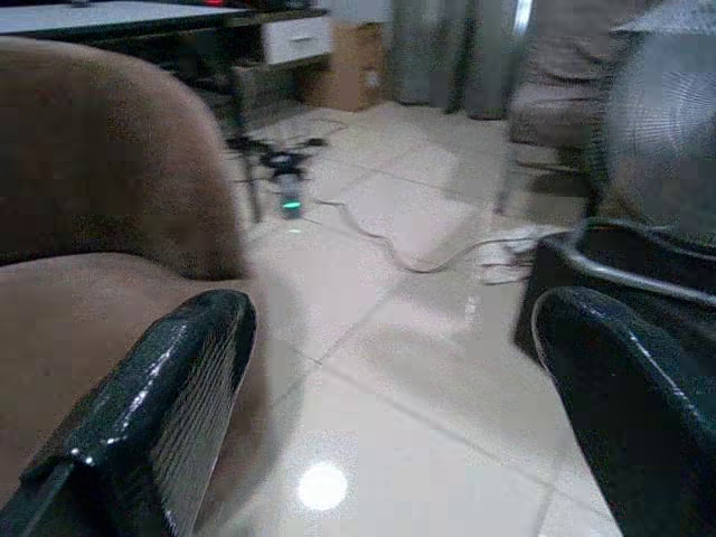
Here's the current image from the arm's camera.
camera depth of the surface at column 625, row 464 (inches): 2.9
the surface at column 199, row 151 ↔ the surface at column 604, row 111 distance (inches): 28.1
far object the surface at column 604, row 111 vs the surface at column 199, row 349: surface at column 604, row 111
